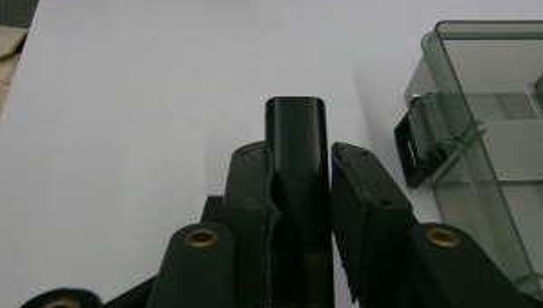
| distance camera to the small black block at [296, 130] | 3.8 in |
| estimated depth of the spot at [266, 90] | 7.2 in |
| the spot at [46, 230] distance to camera | 5.7 in |
| the spot at [46, 31] distance from lens | 7.7 in |
| farther object (the spot at [368, 48] | the spot at [418, 101]) | the spot at [368, 48] |
| the spot at [141, 35] depth (from camera) | 7.8 in |
| viewer distance to the spot at [19, 183] | 6.0 in |
